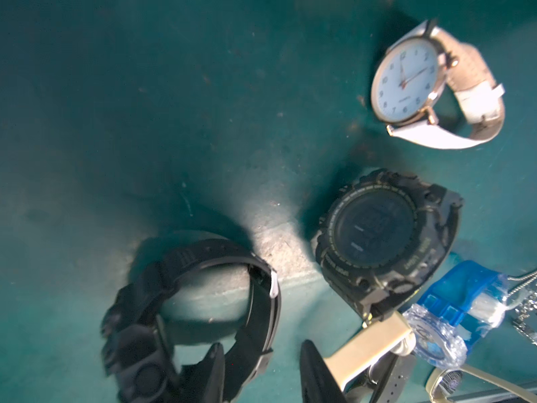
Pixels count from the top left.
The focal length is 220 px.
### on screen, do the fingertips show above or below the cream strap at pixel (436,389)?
above

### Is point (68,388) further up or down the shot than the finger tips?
down

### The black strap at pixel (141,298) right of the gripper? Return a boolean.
false

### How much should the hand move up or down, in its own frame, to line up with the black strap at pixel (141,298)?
2.1 cm up

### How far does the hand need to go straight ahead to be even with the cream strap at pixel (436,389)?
5.1 cm

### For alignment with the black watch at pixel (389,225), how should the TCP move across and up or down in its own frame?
5.4 cm right and 4.1 cm up

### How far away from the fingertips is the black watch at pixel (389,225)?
7.0 cm

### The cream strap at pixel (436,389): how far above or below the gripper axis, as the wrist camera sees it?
13.8 cm down

